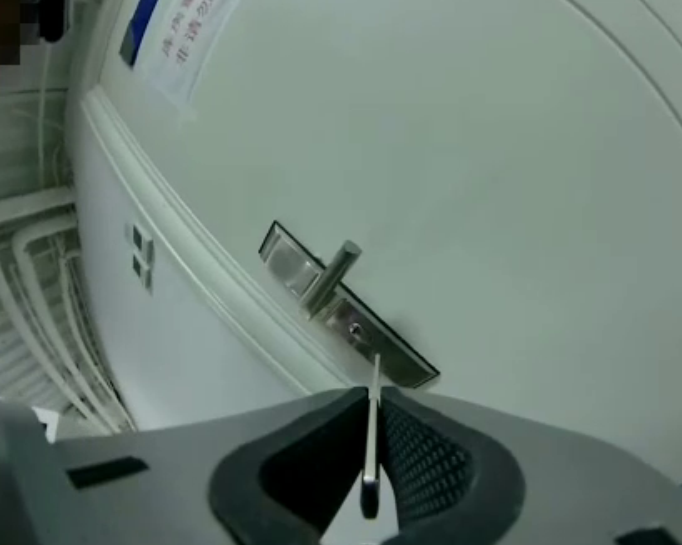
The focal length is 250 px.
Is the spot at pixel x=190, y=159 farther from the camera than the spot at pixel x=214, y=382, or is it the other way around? the spot at pixel x=214, y=382
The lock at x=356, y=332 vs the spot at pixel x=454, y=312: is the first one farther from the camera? yes
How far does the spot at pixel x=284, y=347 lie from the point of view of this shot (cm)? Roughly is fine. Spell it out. forty-five centimetres
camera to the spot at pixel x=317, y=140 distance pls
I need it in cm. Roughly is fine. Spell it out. twenty-nine centimetres
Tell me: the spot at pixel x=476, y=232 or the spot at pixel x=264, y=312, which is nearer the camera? the spot at pixel x=476, y=232
